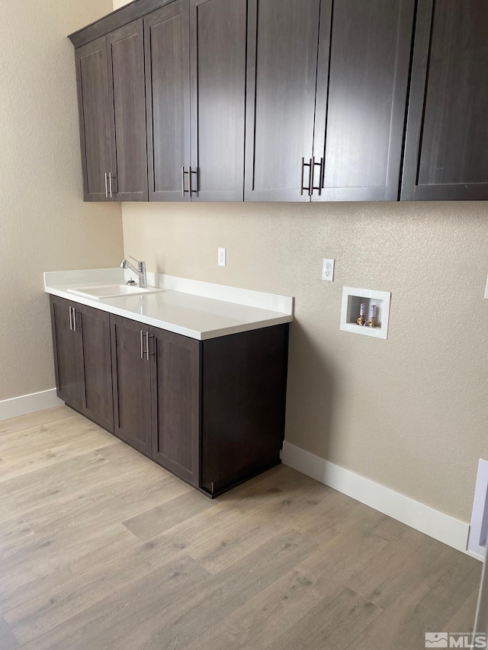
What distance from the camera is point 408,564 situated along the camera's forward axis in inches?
78.2

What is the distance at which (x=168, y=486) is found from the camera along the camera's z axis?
2520 millimetres

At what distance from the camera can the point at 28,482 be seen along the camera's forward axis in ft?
8.34

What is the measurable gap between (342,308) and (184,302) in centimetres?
100

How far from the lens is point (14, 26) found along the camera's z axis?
3.01 m

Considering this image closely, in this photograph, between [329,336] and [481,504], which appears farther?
[329,336]

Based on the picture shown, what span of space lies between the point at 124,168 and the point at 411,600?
8.89 ft

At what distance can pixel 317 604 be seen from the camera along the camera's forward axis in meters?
1.77

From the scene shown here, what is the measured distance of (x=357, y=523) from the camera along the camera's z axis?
2.24 metres

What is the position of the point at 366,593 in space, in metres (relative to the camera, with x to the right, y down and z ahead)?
(0.46, 1.01, 1.83)

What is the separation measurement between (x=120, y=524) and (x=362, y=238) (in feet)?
5.60

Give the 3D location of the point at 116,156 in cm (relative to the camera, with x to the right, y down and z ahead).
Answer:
(-81, -107, 308)

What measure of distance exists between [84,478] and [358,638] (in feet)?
5.17

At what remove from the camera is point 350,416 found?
2.41 meters

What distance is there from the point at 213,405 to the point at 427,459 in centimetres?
99

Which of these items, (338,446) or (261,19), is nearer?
(261,19)

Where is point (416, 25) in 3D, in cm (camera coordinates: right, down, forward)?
(58, -101, 164)

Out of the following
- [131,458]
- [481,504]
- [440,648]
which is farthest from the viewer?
[131,458]

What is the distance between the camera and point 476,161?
5.15ft

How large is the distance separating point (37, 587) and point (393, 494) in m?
1.55

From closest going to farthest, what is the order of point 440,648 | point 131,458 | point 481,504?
point 440,648, point 481,504, point 131,458

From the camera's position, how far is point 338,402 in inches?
96.7

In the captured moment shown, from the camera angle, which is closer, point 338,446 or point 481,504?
point 481,504
